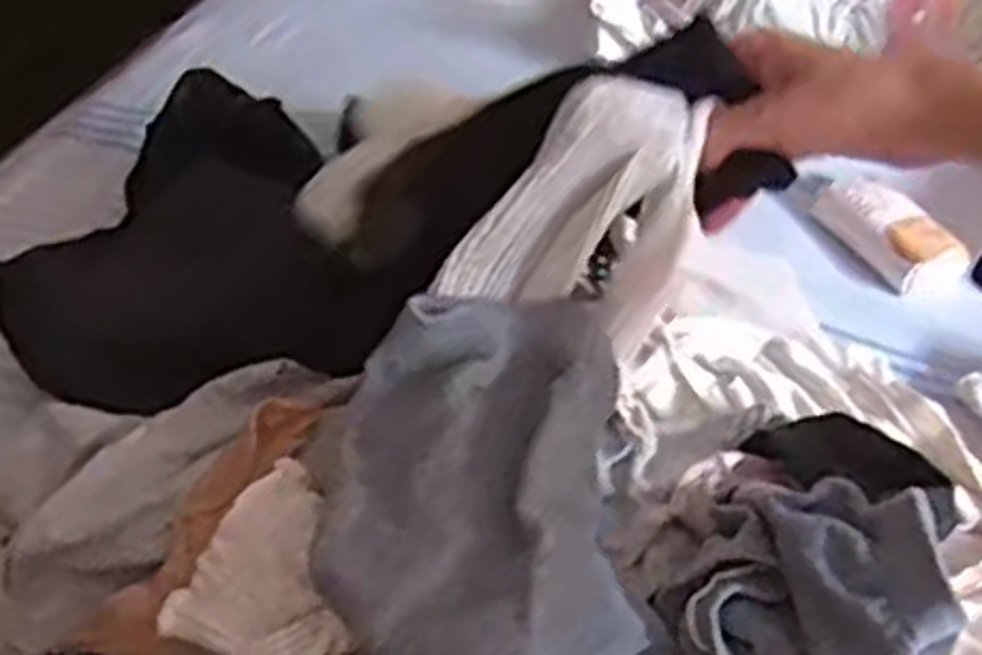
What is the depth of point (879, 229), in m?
0.754
